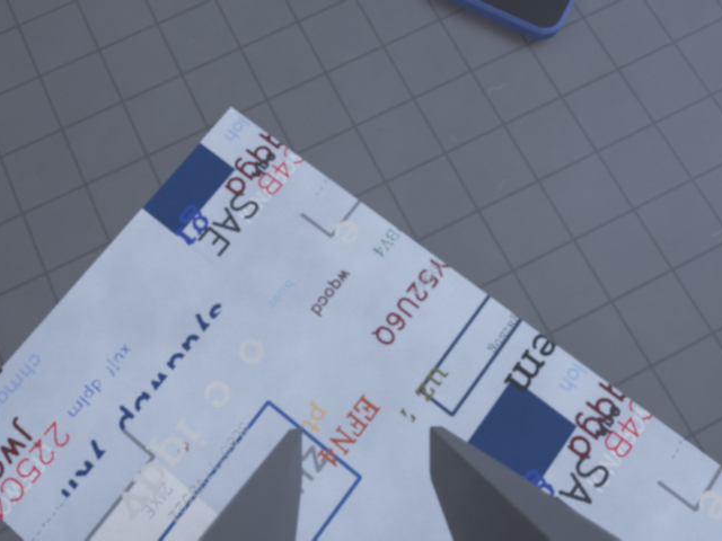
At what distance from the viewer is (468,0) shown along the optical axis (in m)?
0.266

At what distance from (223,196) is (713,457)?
250mm

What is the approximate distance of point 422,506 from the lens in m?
0.226

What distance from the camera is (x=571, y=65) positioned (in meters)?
0.267

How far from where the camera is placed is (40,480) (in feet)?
0.746

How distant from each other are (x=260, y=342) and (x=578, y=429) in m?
0.147

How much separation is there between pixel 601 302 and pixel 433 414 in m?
0.093

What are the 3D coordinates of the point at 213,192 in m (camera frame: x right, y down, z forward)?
(-0.072, -0.038, 0.253)

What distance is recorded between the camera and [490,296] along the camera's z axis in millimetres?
244

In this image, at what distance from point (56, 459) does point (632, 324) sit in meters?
0.266

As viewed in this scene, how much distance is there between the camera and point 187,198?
0.253m

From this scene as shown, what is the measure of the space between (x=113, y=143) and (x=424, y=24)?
17.0 centimetres

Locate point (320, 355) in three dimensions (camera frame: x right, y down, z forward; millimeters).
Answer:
(-18, 39, 238)

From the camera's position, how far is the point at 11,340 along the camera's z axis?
0.239 meters

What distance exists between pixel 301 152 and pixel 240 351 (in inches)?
3.96

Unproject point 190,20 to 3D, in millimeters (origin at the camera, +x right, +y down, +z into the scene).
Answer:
(-90, -131, 272)

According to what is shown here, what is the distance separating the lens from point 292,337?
0.240 m

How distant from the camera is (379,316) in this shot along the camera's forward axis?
242 millimetres
